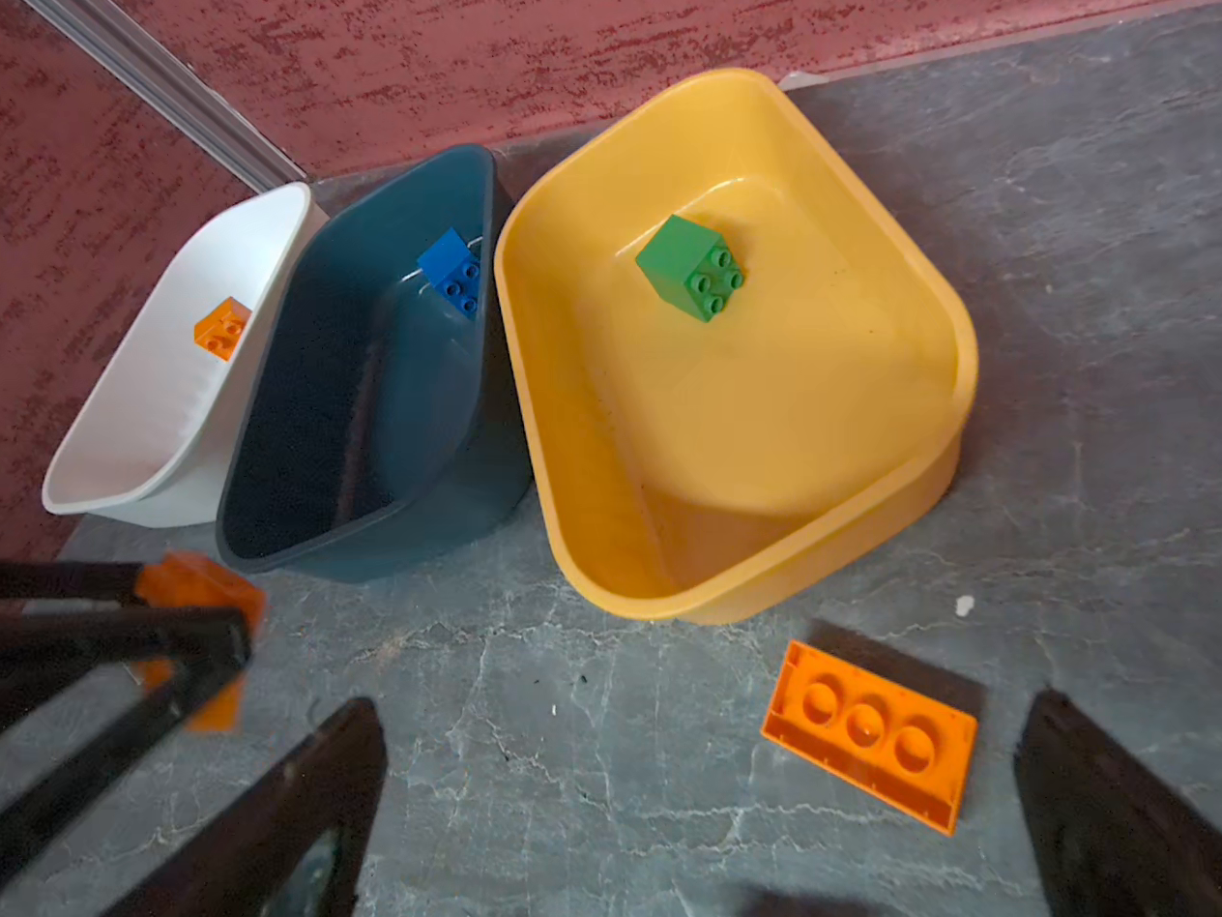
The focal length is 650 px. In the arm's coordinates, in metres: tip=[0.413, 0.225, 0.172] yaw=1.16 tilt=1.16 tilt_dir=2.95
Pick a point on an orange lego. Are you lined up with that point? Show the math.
Orange lego: pixel (848, 719)
Spot straight below the gripper: (894, 813)
Error right in the image ≈ -0.010 m
Error up in the image ≈ 0.025 m
Image right, in the arm's axes = (cos(yaw), sin(yaw)) = (cos(1.16), sin(1.16)) = (0.399, 0.917)
Image up, in the arm's axes = (-sin(yaw), cos(yaw)) = (-0.917, 0.399)
Move = error right × image right + error up × image up = -0.010 × (0.399, 0.917) + 0.025 × (-0.917, 0.399) = (-0.027, 0.001) m
Goal = tip + move = (0.413, 0.225) + (-0.027, 0.001) = (0.386, 0.226) m
Length of the move = √((-0.027)² + 0.001²) = 0.027 m
Lined up (within 0.02 m)? 0.027 ≥ 0.02, so no
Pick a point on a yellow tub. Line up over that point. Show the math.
Yellow tub: pixel (744, 445)
Spot straight below the gripper: (894, 813)
Error right in the image ≈ -0.041 m
Error up in the image ≈ 0.133 m
Image right, in the arm's axes = (cos(yaw), sin(yaw)) = (cos(1.16), sin(1.16)) = (0.399, 0.917)
Image up, in the arm's axes = (-sin(yaw), cos(yaw)) = (-0.917, 0.399)
Move = error right × image right + error up × image up = -0.041 × (0.399, 0.917) + 0.133 × (-0.917, 0.399) = (-0.138, 0.015) m
Goal = tip + move = (0.413, 0.225) + (-0.138, 0.015) = (0.275, 0.240) m
Length of the move = √((-0.138)² + 0.015²) = 0.139 m
Lined up before the move (within 0.02 m)? 0.139 ≥ 0.02, so no
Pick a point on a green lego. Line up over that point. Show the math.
Green lego: pixel (686, 259)
Spot straight below the gripper: (894, 813)
Error right in the image ≈ -0.053 m
Error up in the image ≈ 0.215 m
Image right, in the arm's axes = (cos(yaw), sin(yaw)) = (cos(1.16), sin(1.16)) = (0.399, 0.917)
Image up, in the arm's axes = (-sin(yaw), cos(yaw)) = (-0.917, 0.399)
Move = error right × image right + error up × image up = -0.053 × (0.399, 0.917) + 0.215 × (-0.917, 0.399) = (-0.218, 0.037) m
Goal = tip + move = (0.413, 0.225) + (-0.218, 0.037) = (0.195, 0.262) m
Length of the move = √((-0.218)² + 0.037²) = 0.221 m
Lined up before the move (within 0.02 m)? 0.221 ≥ 0.02, so no
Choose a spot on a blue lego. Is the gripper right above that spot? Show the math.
Blue lego: pixel (448, 264)
Spot straight below the gripper: (894, 813)
Error right in the image ≈ -0.219 m
Error up in the image ≈ 0.281 m
Image right, in the arm's axes = (cos(yaw), sin(yaw)) = (cos(1.16), sin(1.16)) = (0.399, 0.917)
Image up, in the arm's axes = (-sin(yaw), cos(yaw)) = (-0.917, 0.399)
Move = error right × image right + error up × image up = -0.219 × (0.399, 0.917) + 0.281 × (-0.917, 0.399) = (-0.345, -0.089) m
Goal = tip + move = (0.413, 0.225) + (-0.345, -0.089) = (0.068, 0.136) m
Length of the move = √((-0.345)² + (-0.089)²) = 0.356 m
Lined up (within 0.02 m)? 0.356 ≥ 0.02, so no
